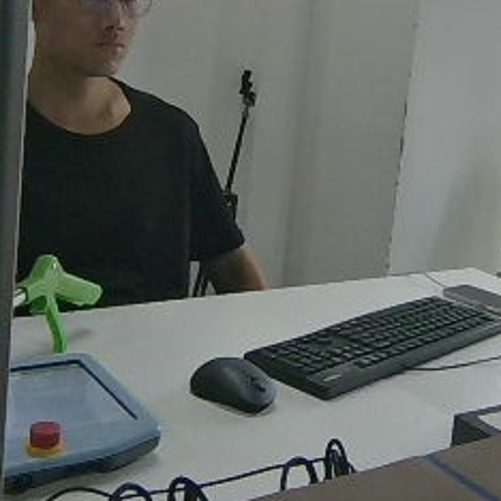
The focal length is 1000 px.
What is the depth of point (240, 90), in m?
2.98
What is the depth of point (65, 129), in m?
1.53
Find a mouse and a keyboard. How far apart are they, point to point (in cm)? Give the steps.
Mouse: at (234, 384), depth ~ 114.2 cm
Keyboard: at (350, 354), depth ~ 129.6 cm
Offset across the image ~ 13.7 cm
Depth offset = 129.6 - 114.2 = 15.4 cm
Straight-line distance = sqrt(offset across the image**2 + depth offset**2) = sqrt(13.7**2 + 15.4**2) = 20.6 cm
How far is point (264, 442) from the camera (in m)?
1.05
